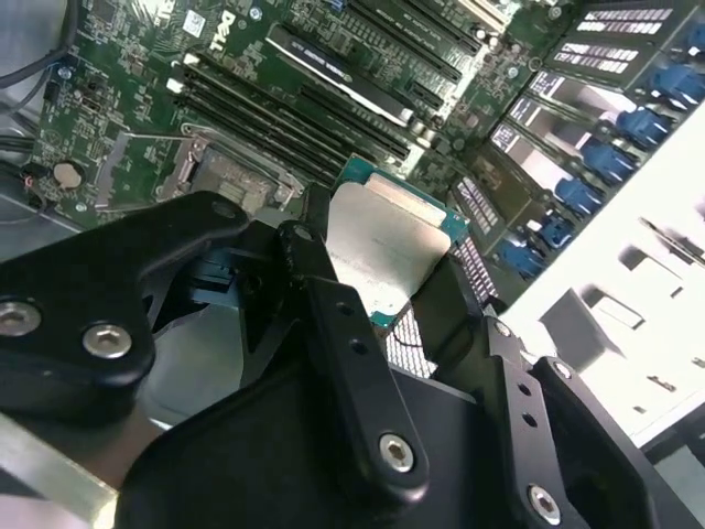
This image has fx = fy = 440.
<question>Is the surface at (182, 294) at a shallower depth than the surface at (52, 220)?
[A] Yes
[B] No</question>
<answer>A</answer>
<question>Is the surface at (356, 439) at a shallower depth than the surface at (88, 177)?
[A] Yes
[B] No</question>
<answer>A</answer>
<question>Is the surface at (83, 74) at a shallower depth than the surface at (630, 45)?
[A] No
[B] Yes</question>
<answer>A</answer>
